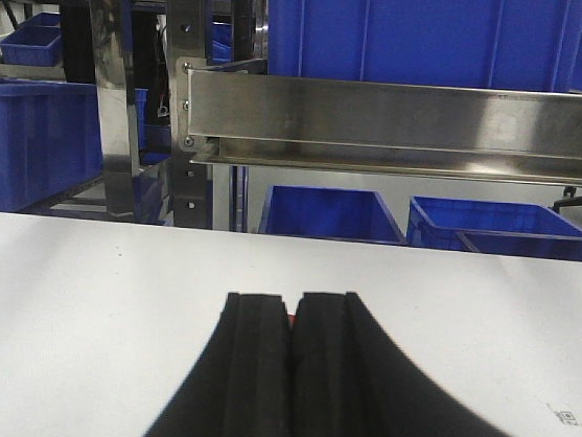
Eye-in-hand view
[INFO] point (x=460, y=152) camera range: 56 cm.
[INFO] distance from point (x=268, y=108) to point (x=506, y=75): 26 cm.
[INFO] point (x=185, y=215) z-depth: 76 cm.
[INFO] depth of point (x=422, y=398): 8 cm.
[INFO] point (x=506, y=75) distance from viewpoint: 55 cm.
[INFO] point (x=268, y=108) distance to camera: 55 cm.
